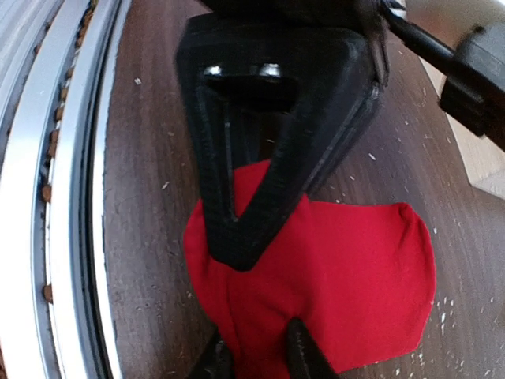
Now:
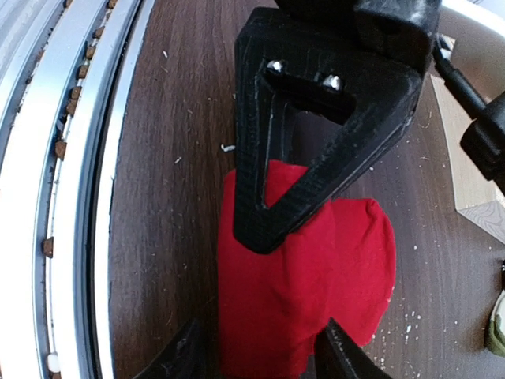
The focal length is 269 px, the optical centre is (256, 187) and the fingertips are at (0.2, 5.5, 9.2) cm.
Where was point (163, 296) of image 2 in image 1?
[171, 328]
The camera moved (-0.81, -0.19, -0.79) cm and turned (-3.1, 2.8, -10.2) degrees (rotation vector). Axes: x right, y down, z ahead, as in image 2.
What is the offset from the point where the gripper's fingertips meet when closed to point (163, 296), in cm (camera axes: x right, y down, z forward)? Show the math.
Match in image 1: (171, 328)
Lens distortion: too large to triangulate
Depth ≈ 9.9 cm
Right of the camera ≈ -3.8 cm
Down from the camera ≈ 4.4 cm
From the fingertips = (right, down, depth) − fingertips = (-3.8, 4.4, 9.9) − (0.2, 5.5, 9.2) = (-4.0, -1.1, 0.7) cm
Between the fingers? maybe
